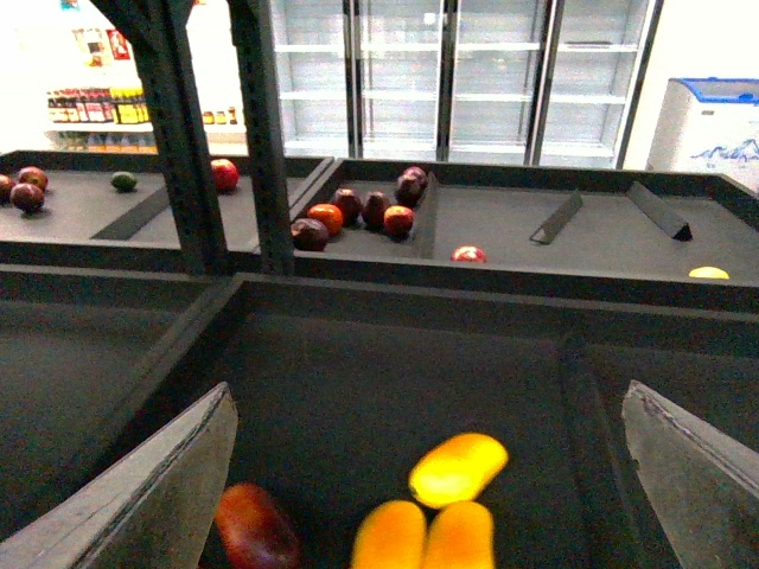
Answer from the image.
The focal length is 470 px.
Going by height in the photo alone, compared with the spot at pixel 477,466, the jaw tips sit higher.
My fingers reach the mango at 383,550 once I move 0.5 cm left, 34.9 cm down and 17.5 cm forward.
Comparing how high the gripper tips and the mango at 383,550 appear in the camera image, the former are higher.
